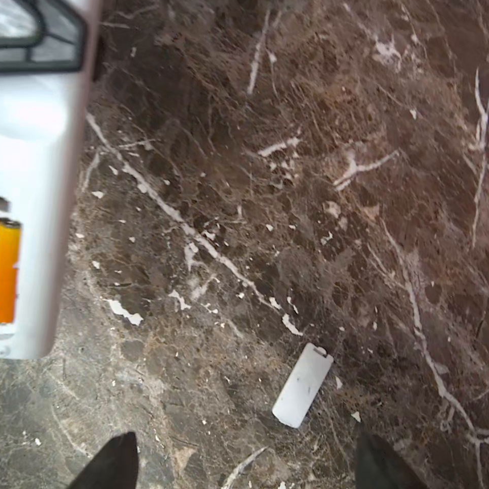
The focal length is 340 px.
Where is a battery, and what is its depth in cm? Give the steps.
Pixel: (8, 228)
Edge pixels: (3, 323), (9, 220)
Size in pixels = √((9 - 3)² + (323 - 220)²) = 103 px
Actual size ≈ 4.3 cm
Depth = focal length × actual size / size in pixels = 340 × 4.3 / 103 = 14.2 cm
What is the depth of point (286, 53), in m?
0.322
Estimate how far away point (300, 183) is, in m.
0.304
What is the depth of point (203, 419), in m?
0.267
